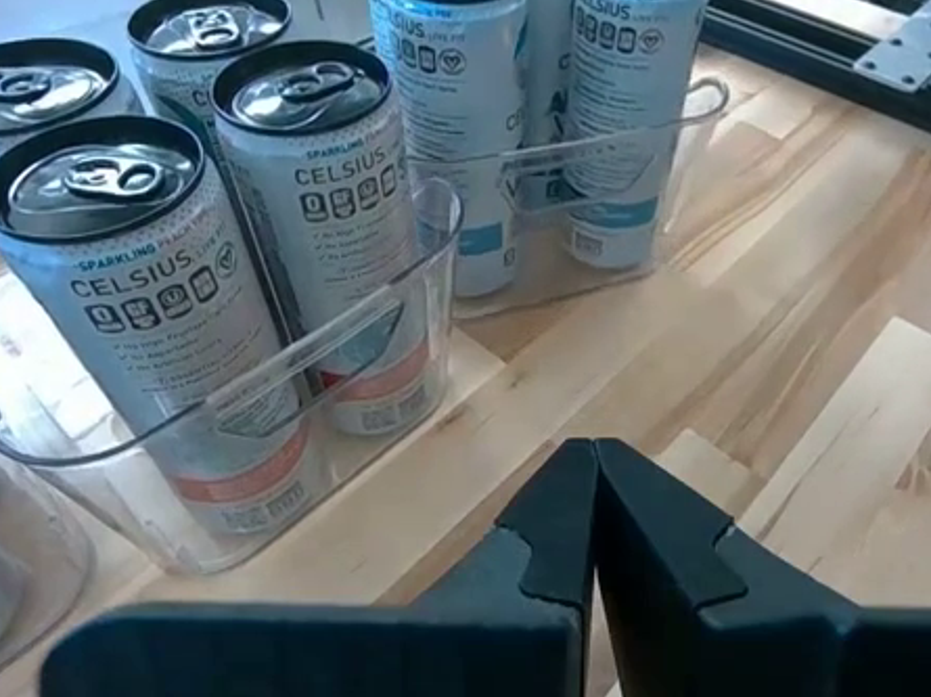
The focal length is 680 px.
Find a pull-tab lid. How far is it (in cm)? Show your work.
Pixel: (304, 86)
Opposite edges: (214, 87), (388, 87)
Span in pixels = 388 − 214 = 174 px
Actual span ≈ 5.2 cm
Depth = focal length × actual span / span in pixels = 680 × 5.2 / 174 = 20.3 cm
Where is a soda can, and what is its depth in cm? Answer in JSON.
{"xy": [639, 5], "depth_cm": 26.6}
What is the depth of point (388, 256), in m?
0.253
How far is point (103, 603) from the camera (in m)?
0.261
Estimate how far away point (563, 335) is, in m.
0.358
